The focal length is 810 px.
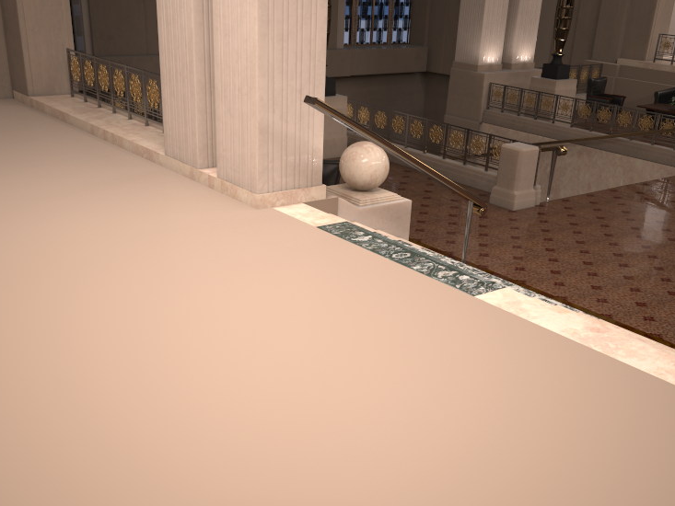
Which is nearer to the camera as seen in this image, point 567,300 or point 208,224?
point 208,224

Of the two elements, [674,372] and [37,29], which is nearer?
[674,372]

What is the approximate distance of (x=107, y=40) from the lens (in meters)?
19.5

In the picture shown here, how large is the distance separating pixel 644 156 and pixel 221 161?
9.69 m

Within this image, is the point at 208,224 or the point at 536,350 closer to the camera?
the point at 536,350

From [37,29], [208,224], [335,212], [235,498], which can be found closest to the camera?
[235,498]

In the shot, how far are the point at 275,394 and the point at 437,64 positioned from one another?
22.4 m

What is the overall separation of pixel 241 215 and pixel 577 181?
34.3ft

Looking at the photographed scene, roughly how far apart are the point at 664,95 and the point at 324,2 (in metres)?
13.6

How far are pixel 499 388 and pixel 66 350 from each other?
2358mm

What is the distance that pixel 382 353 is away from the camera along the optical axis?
15.0ft

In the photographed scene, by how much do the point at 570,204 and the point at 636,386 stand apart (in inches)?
301

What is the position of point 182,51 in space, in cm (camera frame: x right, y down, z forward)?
(-142, -181, 781)

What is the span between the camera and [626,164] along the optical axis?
1501 centimetres

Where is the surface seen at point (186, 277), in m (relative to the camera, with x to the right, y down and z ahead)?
(-1.03, 0.17, 5.58)

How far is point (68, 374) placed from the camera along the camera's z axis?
417cm

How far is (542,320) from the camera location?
5.12 metres

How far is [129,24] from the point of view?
19.8 meters

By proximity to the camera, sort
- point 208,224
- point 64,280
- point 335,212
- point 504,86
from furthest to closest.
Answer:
point 504,86
point 335,212
point 208,224
point 64,280

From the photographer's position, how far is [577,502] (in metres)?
3.27

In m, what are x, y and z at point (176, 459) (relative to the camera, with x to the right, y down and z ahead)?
(-0.71, 0.90, 3.46)

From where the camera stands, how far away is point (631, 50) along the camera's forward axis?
20.2m

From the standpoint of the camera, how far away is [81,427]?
145 inches
